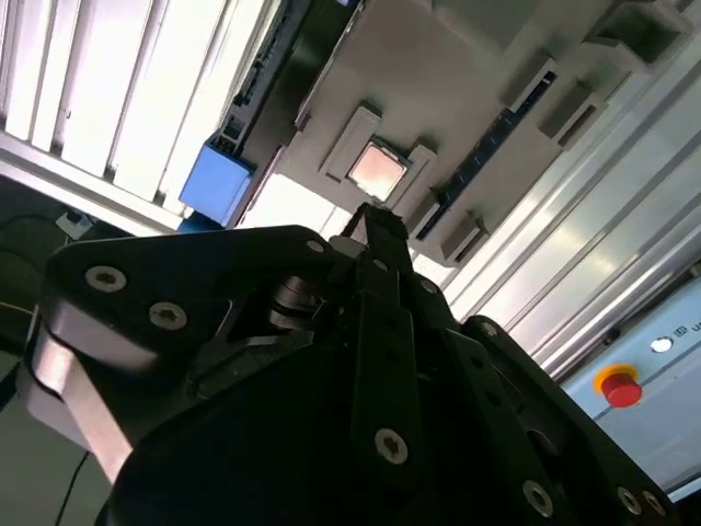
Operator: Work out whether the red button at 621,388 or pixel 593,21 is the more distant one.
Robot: The red button at 621,388.
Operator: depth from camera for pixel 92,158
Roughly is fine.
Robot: Depth: 0.33 m.
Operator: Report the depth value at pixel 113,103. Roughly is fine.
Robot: Roughly 0.31 m from the viewpoint.
